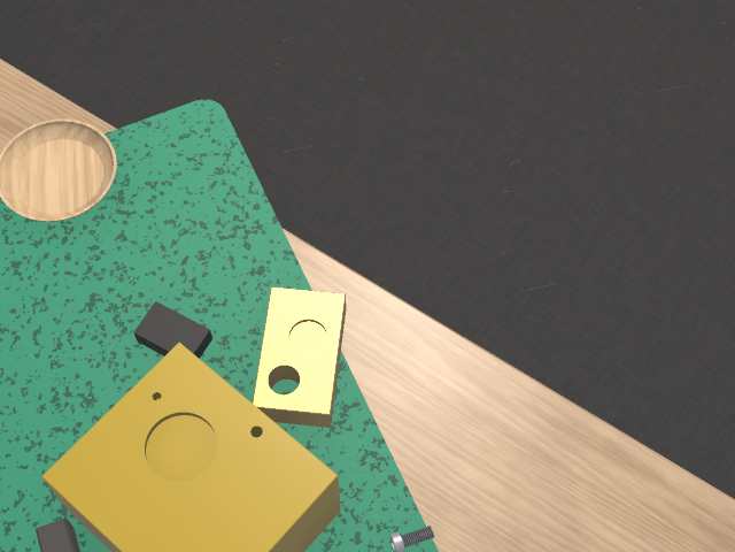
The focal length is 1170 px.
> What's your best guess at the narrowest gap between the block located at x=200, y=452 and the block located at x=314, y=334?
around 0.9 cm
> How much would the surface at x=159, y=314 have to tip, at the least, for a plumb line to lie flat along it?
around 90°
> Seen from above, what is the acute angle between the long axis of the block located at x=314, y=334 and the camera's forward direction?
around 6°
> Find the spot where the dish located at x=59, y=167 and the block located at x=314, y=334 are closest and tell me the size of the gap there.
around 14.0 cm
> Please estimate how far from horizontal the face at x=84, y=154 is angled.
around 0°
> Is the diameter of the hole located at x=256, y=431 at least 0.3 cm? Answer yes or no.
yes
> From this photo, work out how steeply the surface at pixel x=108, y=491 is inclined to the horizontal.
around 0°
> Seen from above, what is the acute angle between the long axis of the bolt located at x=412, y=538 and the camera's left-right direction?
around 19°
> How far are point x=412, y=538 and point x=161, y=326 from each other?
around 21.1 cm
